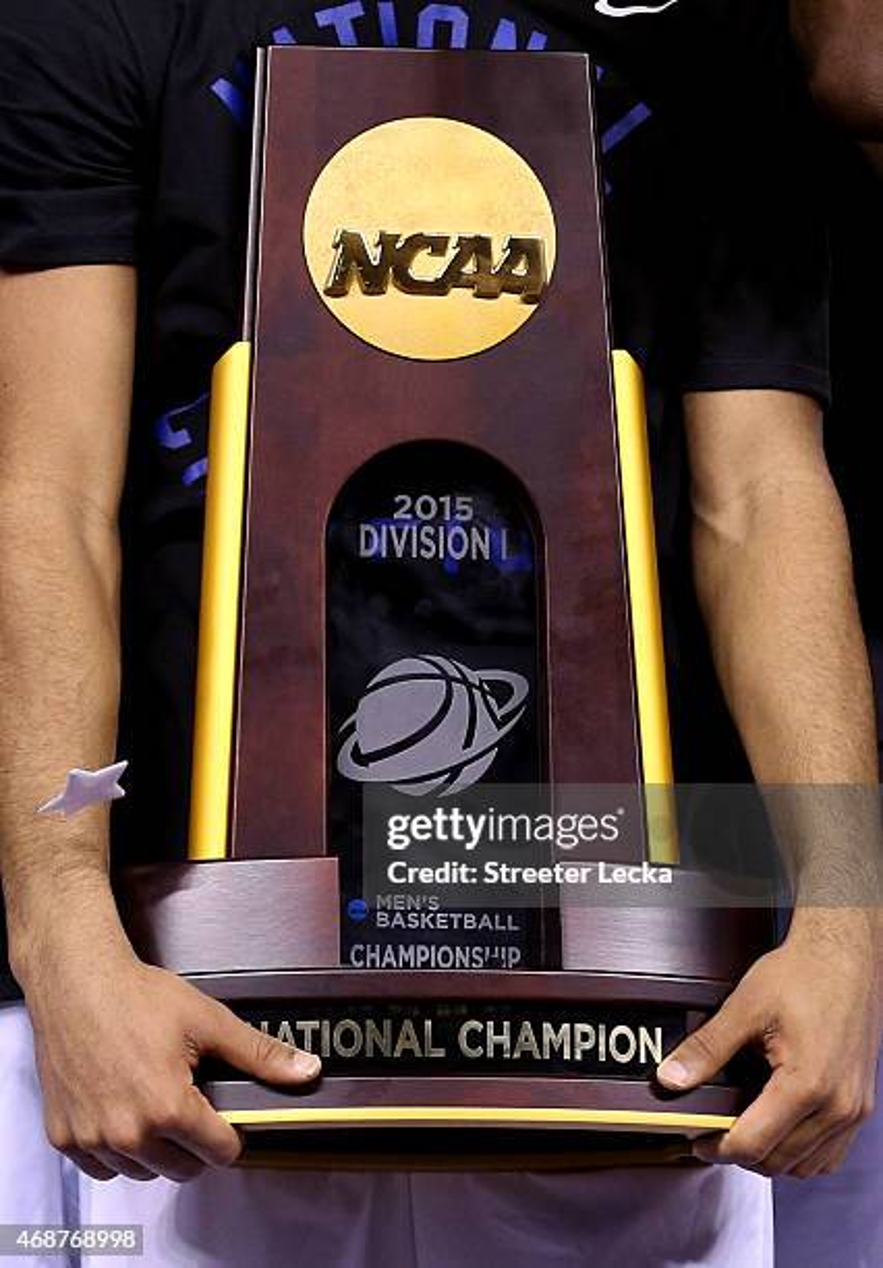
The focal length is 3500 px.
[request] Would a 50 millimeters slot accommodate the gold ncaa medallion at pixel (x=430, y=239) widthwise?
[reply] no
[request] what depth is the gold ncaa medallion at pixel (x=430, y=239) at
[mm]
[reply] 1864
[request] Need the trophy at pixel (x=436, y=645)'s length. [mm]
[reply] 575
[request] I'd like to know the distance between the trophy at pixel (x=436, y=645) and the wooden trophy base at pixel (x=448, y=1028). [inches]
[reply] 10.2
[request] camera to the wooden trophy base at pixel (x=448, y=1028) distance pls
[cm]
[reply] 169.4
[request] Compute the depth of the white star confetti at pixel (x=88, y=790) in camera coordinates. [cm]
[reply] 175.7
